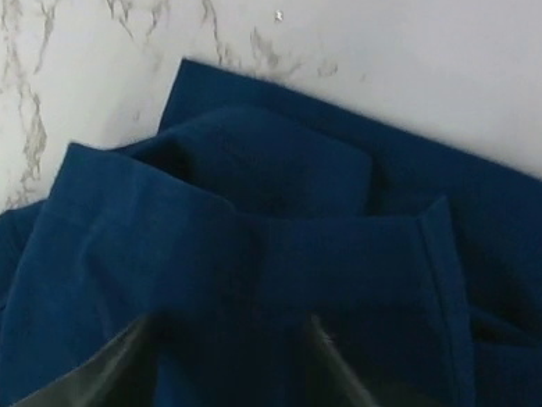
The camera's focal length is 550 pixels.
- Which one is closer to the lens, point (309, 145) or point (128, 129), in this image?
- Point (309, 145).
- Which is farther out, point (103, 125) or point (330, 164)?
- Point (103, 125).
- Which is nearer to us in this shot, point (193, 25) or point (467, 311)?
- Point (467, 311).
